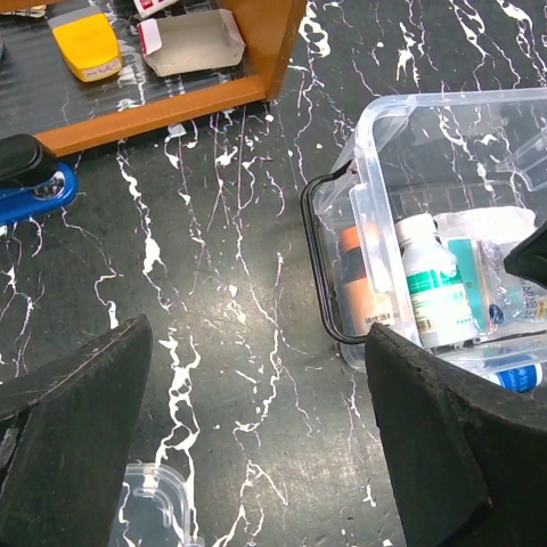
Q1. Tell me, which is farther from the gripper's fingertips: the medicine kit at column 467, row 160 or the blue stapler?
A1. The medicine kit.

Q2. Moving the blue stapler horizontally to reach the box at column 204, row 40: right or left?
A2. Right.

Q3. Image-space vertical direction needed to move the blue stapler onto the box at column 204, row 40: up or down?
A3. Up.

